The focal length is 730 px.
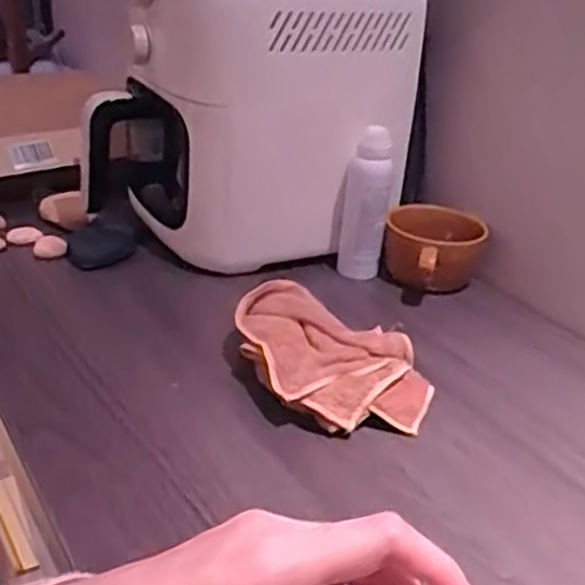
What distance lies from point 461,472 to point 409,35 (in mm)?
416

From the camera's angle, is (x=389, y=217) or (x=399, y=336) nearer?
(x=399, y=336)

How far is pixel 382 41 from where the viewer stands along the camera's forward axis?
2.240 ft

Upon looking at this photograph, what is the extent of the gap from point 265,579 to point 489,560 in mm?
252

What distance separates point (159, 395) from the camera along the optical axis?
0.554 metres

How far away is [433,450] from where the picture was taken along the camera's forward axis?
1.721 ft

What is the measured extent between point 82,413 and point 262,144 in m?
0.301

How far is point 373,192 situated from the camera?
715mm

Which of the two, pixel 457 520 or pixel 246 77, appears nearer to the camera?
pixel 457 520

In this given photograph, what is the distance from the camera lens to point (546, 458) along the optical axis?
53.9 centimetres

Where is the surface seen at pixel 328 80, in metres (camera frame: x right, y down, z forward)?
(0.033, -0.195, 0.673)

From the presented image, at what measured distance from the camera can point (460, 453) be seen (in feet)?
1.734

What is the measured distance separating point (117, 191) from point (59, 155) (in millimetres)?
83

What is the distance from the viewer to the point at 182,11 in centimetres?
64.8

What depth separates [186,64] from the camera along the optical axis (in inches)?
26.09

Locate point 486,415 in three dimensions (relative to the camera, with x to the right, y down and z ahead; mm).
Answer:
(154, 97, 573)

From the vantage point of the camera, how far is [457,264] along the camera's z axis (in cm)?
73.2

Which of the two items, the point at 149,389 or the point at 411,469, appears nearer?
the point at 411,469

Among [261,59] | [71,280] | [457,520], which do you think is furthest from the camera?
[71,280]

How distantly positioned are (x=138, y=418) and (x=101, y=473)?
0.055 metres

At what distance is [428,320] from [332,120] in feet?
0.696

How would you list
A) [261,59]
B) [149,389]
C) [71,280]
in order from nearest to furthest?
[149,389], [261,59], [71,280]

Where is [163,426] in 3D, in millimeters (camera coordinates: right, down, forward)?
(-94, 97, 525)
